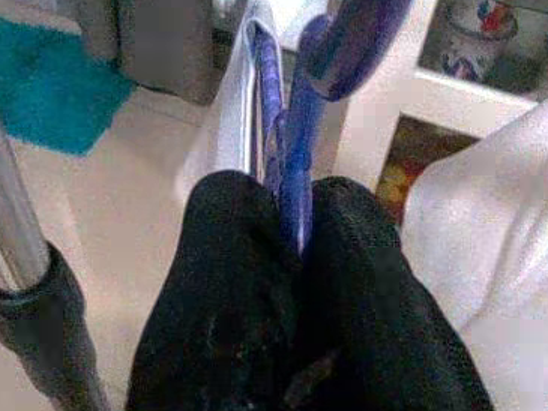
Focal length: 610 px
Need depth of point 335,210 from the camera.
Depth: 3.1 inches.
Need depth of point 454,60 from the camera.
Depth: 24.9 inches.
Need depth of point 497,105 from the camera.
Depth: 24.5 inches.
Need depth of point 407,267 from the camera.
Depth: 3.0 inches.
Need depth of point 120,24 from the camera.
Depth: 39.7 inches.
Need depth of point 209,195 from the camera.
Depth: 3.2 inches.
